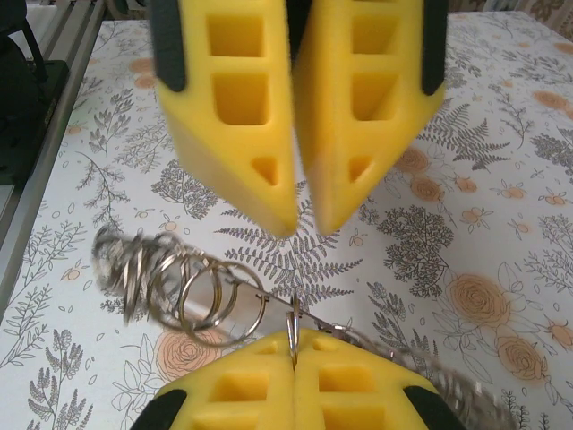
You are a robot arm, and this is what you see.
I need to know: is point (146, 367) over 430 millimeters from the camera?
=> no
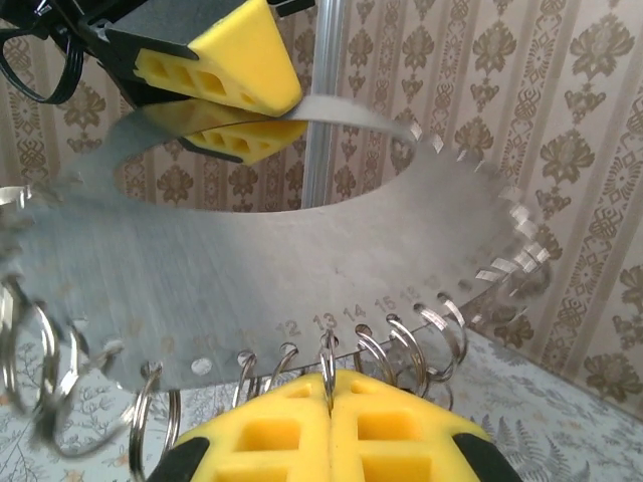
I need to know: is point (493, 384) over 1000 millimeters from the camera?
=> no
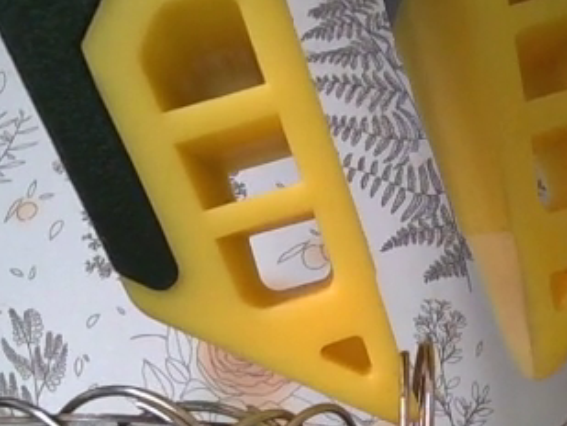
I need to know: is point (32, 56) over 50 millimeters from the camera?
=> yes
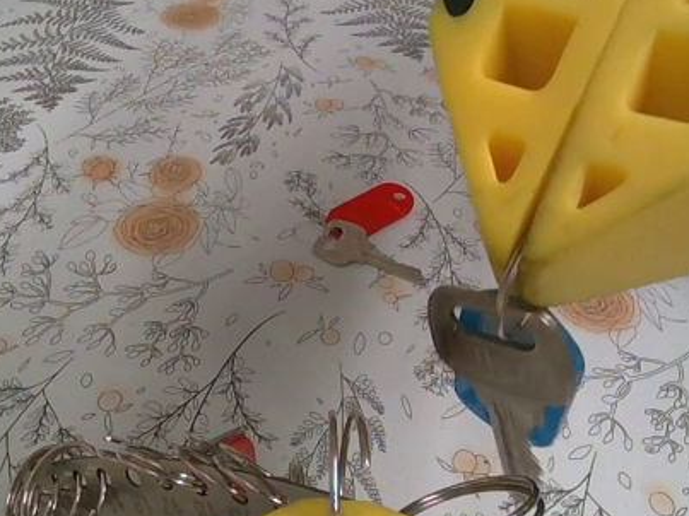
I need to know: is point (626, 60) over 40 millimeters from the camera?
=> yes
